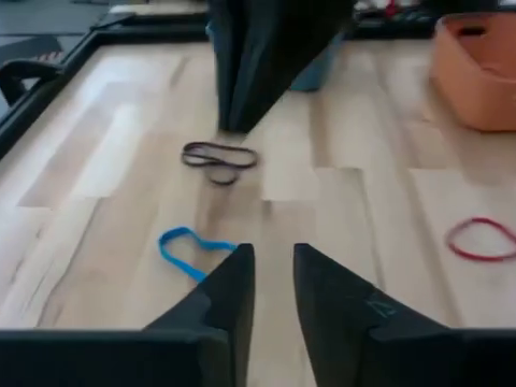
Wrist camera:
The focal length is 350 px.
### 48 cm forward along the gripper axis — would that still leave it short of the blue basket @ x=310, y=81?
nope

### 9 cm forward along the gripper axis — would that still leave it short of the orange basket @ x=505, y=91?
yep

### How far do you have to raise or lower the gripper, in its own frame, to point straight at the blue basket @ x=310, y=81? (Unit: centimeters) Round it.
It's 4 cm up in the gripper's frame.

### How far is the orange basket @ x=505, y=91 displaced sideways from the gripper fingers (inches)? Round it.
9 in right or so.

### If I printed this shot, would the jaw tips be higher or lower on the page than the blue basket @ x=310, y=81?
In the shot, the jaw tips appear lower than the blue basket @ x=310, y=81.

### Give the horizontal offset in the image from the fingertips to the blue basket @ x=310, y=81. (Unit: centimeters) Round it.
For the blue basket @ x=310, y=81: 7 cm right.

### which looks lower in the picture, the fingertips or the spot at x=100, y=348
In the picture, the spot at x=100, y=348 appears lower than the fingertips.

